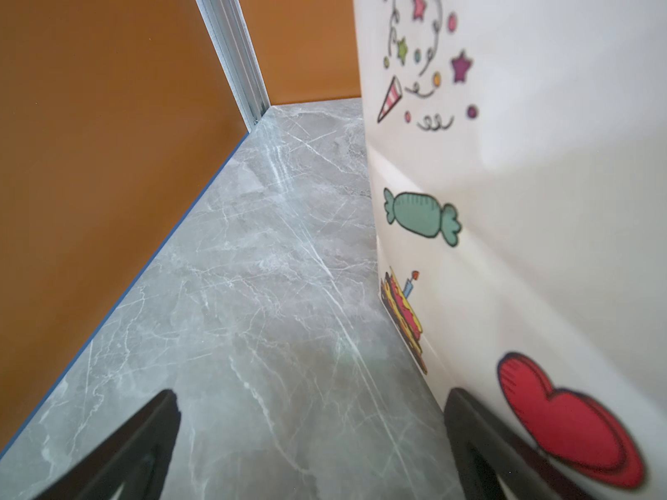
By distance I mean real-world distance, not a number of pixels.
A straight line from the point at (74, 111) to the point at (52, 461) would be 10.3 inches long.
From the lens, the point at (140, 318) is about 8.8 inches away.
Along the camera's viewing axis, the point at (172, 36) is 12.9 inches out.
